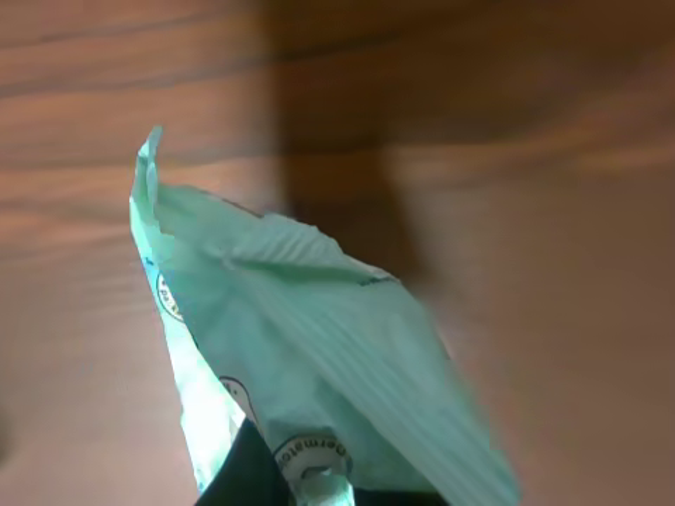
Estimate the distance between the camera and pixel (653, 212). -> 156 millimeters
Checking: how far is pixel (629, 297) from my camera right now? -> 166 millimeters
What depth does the camera see pixel (529, 328) at? -> 170 millimeters
Distance of pixel (609, 474) from the lens? -> 192 millimeters
How far does the camera sit from pixel (127, 449)? -> 187 millimeters
